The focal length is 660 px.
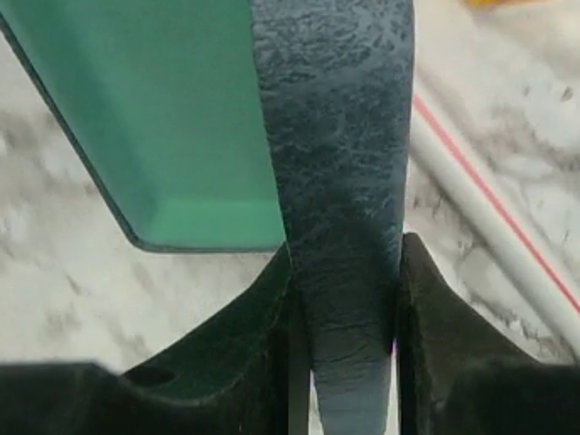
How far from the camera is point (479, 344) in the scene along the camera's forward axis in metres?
0.081

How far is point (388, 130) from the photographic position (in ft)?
0.254

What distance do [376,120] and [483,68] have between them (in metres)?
0.292

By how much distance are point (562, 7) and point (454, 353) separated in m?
0.325

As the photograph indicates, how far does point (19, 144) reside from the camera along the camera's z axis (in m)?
0.322

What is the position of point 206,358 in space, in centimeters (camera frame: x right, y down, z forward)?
(-0.9, 1.6, 8.2)

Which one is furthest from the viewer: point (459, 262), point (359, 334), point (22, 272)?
point (459, 262)

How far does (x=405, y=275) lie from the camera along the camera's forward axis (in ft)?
0.363

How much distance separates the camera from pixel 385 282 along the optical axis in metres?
0.107

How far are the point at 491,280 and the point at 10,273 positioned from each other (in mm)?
242

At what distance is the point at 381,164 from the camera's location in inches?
3.26

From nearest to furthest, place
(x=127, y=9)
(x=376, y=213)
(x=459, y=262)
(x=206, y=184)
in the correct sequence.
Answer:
(x=376, y=213) < (x=127, y=9) < (x=206, y=184) < (x=459, y=262)

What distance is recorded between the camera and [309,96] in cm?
7.2

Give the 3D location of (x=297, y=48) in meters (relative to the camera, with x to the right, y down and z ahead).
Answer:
(0.001, -0.017, 0.067)

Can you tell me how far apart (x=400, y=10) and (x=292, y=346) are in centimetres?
4.3

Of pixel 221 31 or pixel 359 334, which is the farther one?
pixel 221 31

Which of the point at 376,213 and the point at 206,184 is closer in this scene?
the point at 376,213

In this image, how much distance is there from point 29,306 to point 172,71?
19.8 cm

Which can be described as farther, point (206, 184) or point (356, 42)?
point (206, 184)

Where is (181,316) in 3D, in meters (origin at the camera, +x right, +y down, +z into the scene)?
(-0.052, 0.048, 0.343)

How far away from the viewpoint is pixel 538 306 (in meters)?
0.364

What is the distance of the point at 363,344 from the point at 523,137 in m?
0.262

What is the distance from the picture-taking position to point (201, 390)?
0.068m
